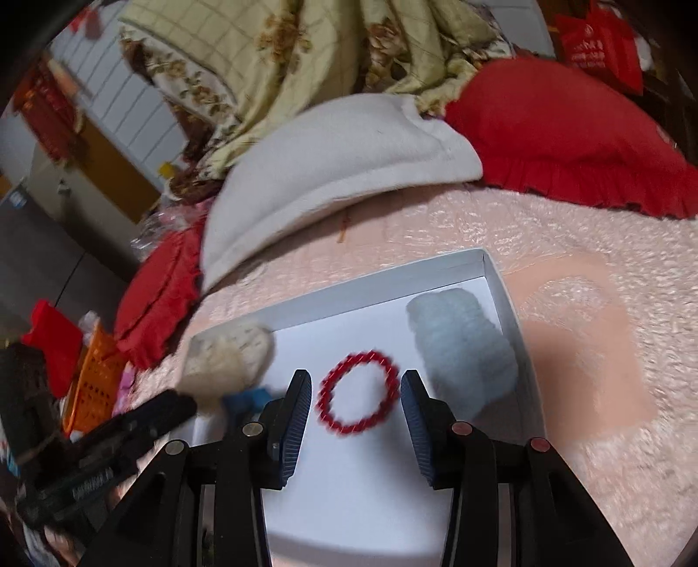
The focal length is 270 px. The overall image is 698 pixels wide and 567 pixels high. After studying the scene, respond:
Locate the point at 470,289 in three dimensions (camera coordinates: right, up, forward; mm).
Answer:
(92, 16, 195)

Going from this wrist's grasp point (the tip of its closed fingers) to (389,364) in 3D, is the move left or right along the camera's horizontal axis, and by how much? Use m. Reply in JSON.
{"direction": "right", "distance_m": 0.027}

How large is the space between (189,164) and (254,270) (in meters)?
0.810

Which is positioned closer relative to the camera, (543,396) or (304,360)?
(543,396)

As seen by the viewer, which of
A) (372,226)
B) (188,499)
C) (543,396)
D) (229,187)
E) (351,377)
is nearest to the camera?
(188,499)

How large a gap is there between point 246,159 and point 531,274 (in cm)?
40.7

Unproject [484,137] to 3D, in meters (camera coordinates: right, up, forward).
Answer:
(0.155, 0.201, 0.238)

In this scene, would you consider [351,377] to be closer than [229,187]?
Yes

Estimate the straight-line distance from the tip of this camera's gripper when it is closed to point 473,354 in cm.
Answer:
6.8

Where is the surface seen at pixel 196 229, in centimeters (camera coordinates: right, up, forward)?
(-24.7, 12.9, 36.5)

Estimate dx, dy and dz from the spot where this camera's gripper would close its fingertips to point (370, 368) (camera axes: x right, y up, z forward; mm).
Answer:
(13, -8, 73)

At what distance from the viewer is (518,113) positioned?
0.195 m

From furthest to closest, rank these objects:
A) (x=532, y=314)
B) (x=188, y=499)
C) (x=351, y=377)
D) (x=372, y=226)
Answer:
(x=372, y=226) > (x=351, y=377) > (x=532, y=314) > (x=188, y=499)

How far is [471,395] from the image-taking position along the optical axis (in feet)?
0.434

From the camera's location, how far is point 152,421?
0.119m

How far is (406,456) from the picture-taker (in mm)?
156

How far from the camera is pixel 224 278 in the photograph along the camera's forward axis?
377 mm

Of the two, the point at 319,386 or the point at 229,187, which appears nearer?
the point at 319,386

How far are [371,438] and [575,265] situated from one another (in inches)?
8.16

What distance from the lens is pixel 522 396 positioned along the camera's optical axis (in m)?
0.132

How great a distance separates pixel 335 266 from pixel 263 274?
120mm

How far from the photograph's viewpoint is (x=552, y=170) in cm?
18.9

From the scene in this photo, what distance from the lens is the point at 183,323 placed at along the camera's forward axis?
14.24 inches

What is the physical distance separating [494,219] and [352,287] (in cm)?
14.7

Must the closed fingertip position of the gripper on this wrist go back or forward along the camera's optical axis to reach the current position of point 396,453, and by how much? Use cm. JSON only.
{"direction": "forward", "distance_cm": 3.0}

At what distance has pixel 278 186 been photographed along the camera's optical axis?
280 millimetres

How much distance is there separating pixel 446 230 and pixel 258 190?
22.4cm
